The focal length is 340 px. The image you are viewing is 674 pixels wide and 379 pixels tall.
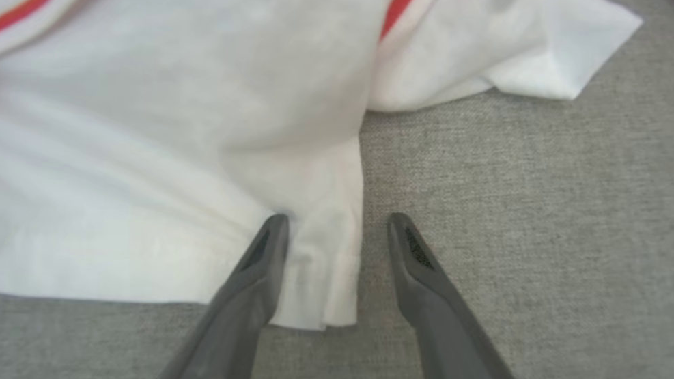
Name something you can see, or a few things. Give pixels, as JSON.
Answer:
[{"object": "garment", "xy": [136, 148]}]

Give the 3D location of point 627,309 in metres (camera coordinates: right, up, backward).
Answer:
(0.082, -0.034, -0.086)

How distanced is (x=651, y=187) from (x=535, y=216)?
3.8 cm

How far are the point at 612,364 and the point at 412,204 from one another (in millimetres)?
71

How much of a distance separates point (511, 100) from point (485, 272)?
0.179 ft

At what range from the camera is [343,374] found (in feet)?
0.285

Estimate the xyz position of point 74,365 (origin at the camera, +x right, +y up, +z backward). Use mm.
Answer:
(-74, -50, -90)

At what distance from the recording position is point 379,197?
9.8 cm

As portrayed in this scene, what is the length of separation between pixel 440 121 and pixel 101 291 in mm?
113

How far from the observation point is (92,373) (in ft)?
0.294

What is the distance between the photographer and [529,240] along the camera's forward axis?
0.092 meters

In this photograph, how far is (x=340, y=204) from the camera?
0.097 metres

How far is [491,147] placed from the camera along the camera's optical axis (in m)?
0.100

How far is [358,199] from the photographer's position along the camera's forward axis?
0.099 metres

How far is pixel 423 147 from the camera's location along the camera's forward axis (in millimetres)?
101
